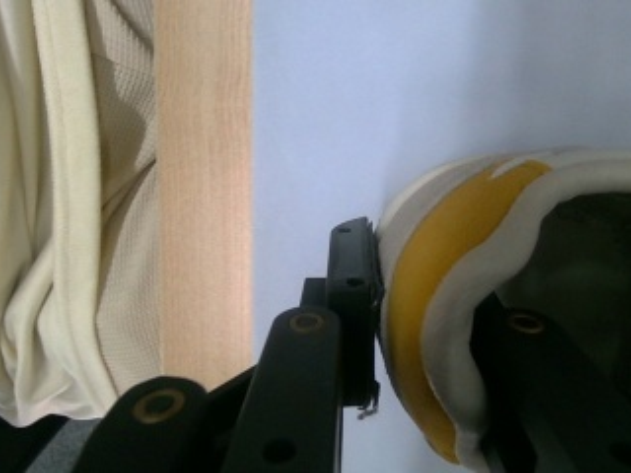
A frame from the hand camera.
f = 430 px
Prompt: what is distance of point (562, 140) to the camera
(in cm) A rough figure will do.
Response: The depth is 9 centimeters.

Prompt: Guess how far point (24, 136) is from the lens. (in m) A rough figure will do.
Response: Depth: 0.19 meters.

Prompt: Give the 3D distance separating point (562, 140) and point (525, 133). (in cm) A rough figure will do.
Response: approx 1 centimeter

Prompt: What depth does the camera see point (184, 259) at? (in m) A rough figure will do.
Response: About 0.16 meters.

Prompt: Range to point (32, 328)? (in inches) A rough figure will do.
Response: Somewhere near 8 inches.

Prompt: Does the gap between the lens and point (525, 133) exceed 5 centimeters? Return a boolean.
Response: True

